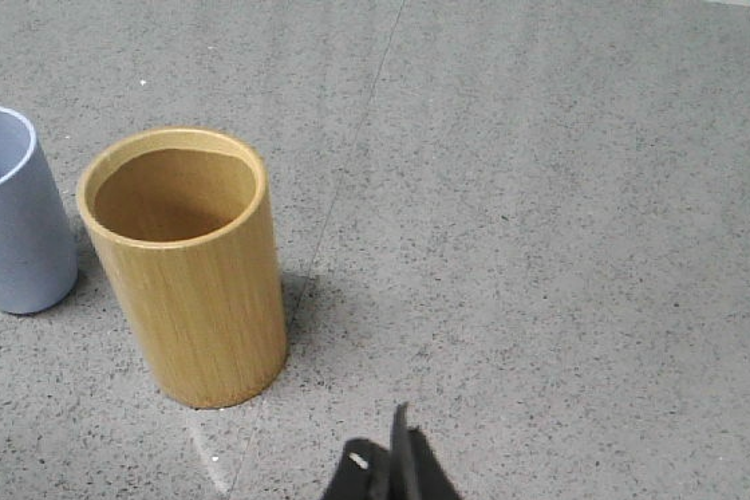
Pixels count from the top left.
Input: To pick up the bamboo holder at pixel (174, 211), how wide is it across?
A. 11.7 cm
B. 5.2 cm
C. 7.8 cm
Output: C. 7.8 cm
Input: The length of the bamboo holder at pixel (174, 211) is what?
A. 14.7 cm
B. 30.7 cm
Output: A. 14.7 cm
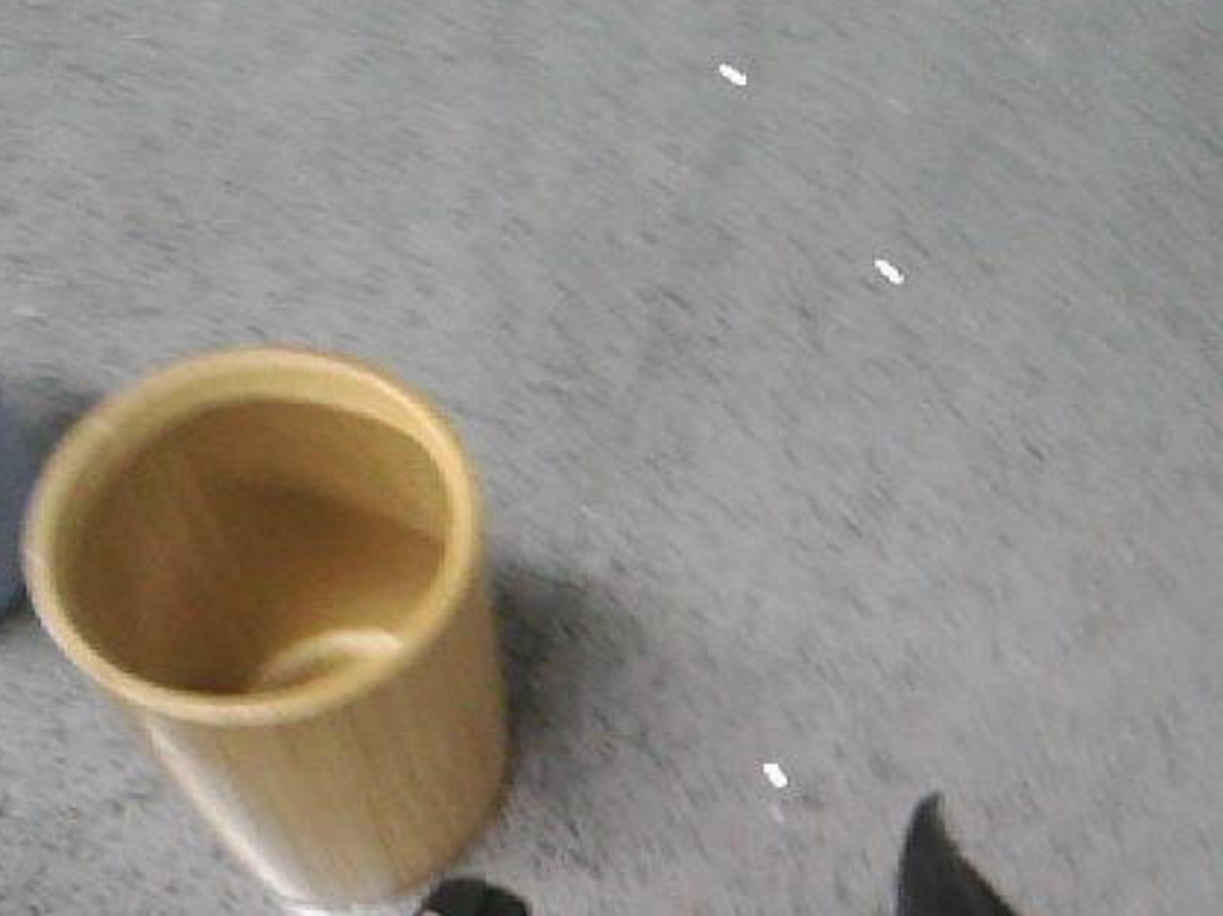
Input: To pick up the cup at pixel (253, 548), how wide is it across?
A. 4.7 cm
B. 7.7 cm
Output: B. 7.7 cm
